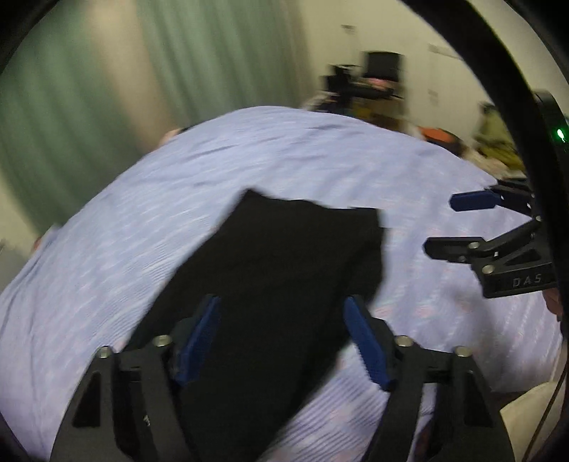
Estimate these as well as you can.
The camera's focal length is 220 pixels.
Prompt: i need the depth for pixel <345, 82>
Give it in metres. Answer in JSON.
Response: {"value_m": 1.689}

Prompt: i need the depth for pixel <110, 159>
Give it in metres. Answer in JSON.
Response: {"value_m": 1.360}

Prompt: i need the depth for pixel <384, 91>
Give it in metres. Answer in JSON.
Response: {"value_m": 1.466}

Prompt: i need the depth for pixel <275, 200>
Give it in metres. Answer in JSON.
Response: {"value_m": 0.408}

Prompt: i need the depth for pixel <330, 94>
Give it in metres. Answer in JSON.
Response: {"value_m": 1.834}

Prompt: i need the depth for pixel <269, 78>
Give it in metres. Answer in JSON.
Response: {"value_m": 1.781}

